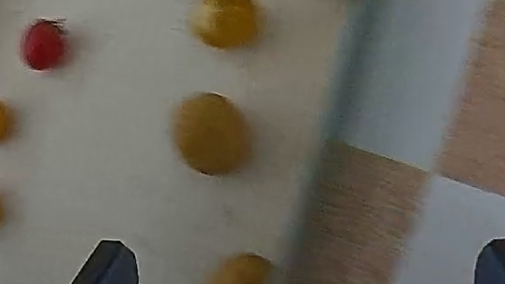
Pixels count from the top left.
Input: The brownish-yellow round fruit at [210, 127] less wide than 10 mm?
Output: no
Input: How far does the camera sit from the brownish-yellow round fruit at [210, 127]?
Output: 17.3 cm
